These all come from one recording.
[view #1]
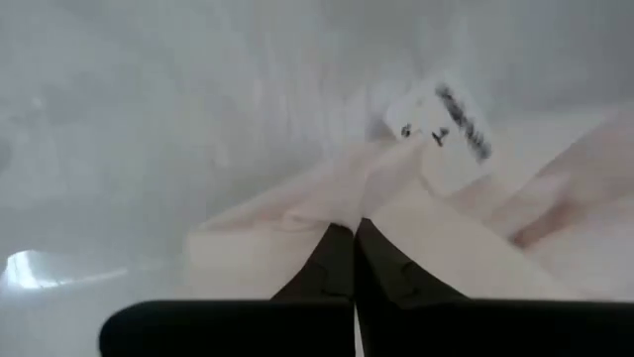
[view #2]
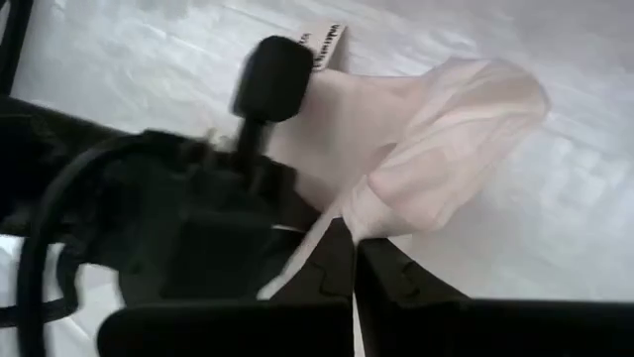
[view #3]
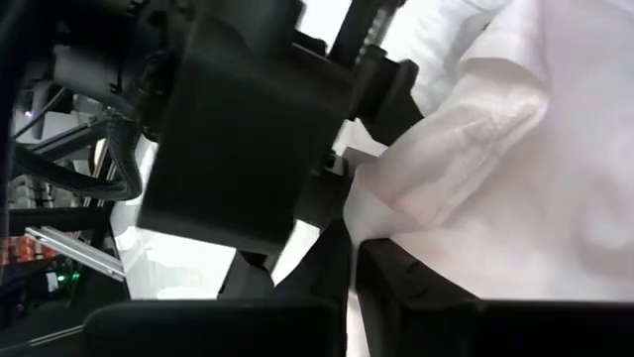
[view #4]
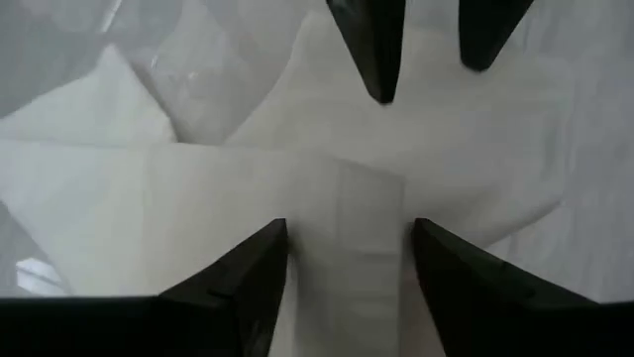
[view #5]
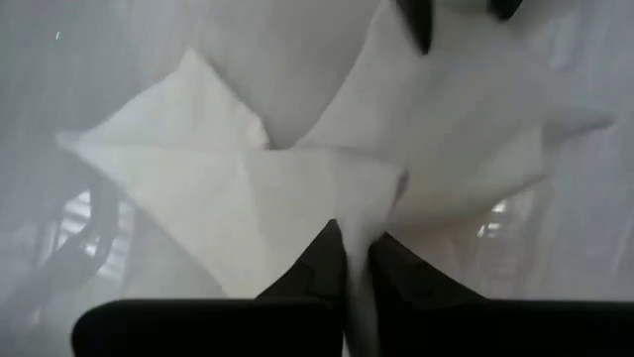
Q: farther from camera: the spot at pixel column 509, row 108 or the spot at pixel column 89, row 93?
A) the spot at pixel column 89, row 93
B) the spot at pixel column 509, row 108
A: A
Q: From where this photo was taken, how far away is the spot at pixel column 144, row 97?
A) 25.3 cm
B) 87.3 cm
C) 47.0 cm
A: A
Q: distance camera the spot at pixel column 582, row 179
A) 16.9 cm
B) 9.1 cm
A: A
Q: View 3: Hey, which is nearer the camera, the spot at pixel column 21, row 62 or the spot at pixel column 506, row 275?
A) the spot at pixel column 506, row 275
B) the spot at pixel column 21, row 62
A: B
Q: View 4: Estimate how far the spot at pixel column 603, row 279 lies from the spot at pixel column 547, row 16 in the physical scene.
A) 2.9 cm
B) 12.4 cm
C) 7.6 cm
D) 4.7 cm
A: B
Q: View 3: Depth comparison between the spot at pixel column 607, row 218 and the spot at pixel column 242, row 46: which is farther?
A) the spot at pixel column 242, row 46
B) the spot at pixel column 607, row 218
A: B
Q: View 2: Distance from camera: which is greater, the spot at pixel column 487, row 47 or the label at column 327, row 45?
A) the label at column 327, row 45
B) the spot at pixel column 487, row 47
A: A
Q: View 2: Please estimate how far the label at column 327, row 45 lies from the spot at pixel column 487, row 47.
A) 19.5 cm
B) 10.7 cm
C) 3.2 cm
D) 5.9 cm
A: B
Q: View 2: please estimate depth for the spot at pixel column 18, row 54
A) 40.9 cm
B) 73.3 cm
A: A
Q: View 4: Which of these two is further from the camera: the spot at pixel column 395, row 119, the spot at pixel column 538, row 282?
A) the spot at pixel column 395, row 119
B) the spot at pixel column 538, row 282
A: A
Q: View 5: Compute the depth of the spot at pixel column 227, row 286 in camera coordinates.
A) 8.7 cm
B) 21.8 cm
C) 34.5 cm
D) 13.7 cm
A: B
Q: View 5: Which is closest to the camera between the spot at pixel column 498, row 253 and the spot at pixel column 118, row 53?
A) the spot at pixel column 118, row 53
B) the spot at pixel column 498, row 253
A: B
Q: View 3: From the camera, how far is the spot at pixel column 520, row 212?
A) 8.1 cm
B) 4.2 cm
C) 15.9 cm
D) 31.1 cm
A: C
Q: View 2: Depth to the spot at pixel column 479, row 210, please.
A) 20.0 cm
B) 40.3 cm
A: A
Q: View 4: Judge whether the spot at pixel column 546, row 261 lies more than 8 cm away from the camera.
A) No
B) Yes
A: B
